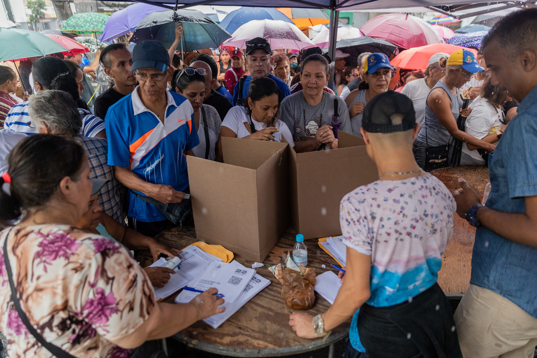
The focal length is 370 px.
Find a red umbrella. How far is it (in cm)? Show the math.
Pixel: (423, 56)
Edges: (390, 62), (476, 50)
Size in the image = √((476 − 390)² + (62 − 50)²) = 87 px
True size ≈ 87.6 cm
Depth = focal length × true size ÷ size in the image = 370 × 87.6 ÷ 87 = 372.6 cm
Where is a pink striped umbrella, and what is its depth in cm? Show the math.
Pixel: (401, 30)
Edges: (363, 25), (441, 38)
Size in the image = √((441 − 363)² + (38 − 25)²) = 79 px
True size ≈ 95.4 cm
Depth = focal length × true size ÷ size in the image = 370 × 95.4 ÷ 79 = 446.8 cm
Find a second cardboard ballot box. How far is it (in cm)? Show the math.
Pixel: (242, 196)
Edges: (236, 252), (247, 139)
Size in the image = √((247 − 236)² + (252 − 139)²) = 114 px
True size ≈ 39.8 cm
Depth = focal length × true size ÷ size in the image = 370 × 39.8 ÷ 114 = 129.2 cm
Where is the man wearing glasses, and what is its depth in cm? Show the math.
Pixel: (151, 139)
Edges: (151, 40), (151, 236)
Size in the image = 236 − 40 = 196 px
True size ≈ 80.8 cm
Depth = focal length × true size ÷ size in the image = 370 × 80.8 ÷ 196 = 152.5 cm
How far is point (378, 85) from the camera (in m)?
2.236
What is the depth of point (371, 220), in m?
0.938
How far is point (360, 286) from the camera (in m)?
0.957
